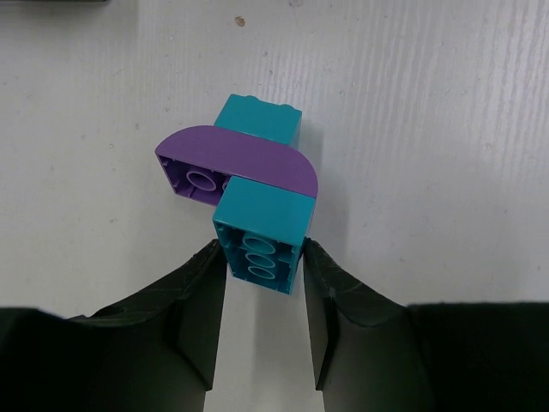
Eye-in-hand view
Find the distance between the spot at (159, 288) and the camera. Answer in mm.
around 91 mm
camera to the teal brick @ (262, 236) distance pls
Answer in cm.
around 11.0 cm
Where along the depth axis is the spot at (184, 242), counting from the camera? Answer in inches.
around 7.5 in
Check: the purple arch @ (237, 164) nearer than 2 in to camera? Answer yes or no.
no
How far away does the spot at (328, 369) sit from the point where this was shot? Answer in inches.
around 3.0 in
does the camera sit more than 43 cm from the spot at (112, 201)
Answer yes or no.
no
